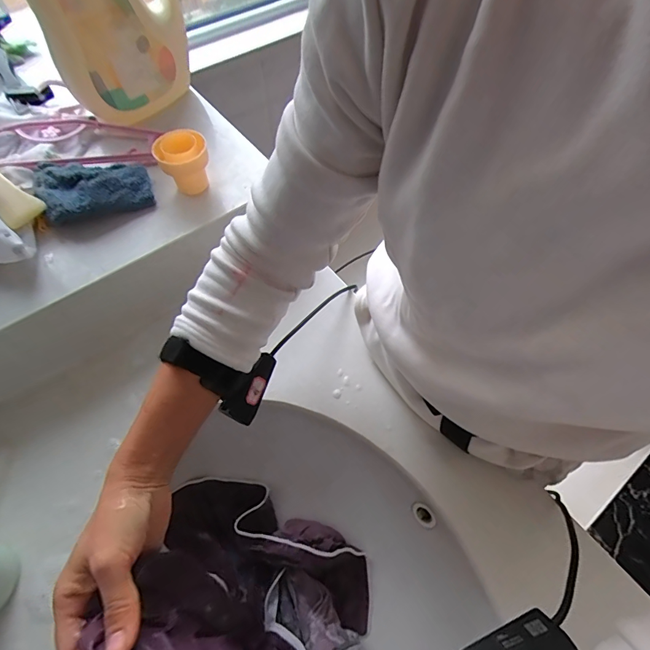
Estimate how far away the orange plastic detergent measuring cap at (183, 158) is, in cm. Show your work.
Endpoints: (186, 128), (186, 195)
Real size ~ 7.8 cm
Size in the image = 195 - 128 = 67 px
Focal length ~ 400 px
Distance = focal length * real size / size in the image = 400 * 7.8 / 67 = 46.6 cm
